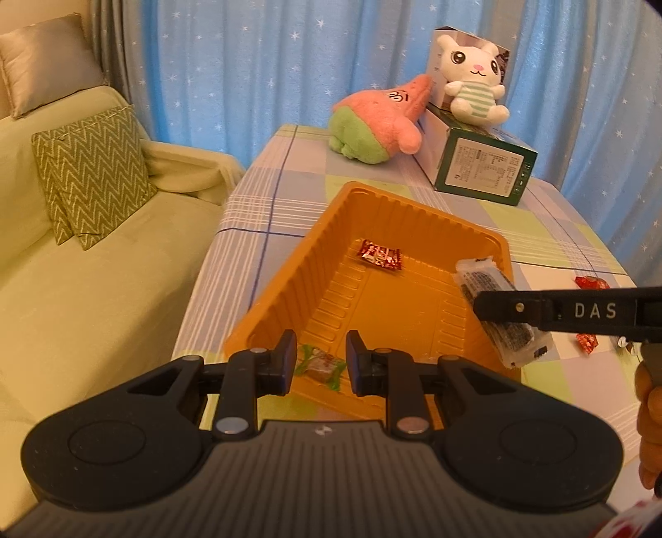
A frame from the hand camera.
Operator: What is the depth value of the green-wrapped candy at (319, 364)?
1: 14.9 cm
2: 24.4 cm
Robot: 2
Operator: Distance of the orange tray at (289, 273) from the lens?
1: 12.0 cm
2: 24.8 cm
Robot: 2
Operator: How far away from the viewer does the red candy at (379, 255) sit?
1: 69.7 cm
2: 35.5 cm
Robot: 2
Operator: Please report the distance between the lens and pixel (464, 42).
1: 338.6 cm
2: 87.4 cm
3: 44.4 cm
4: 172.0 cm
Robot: 3
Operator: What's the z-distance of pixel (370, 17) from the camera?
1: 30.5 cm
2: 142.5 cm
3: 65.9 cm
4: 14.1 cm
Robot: 3
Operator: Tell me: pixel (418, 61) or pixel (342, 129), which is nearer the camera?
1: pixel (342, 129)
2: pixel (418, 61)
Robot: 1
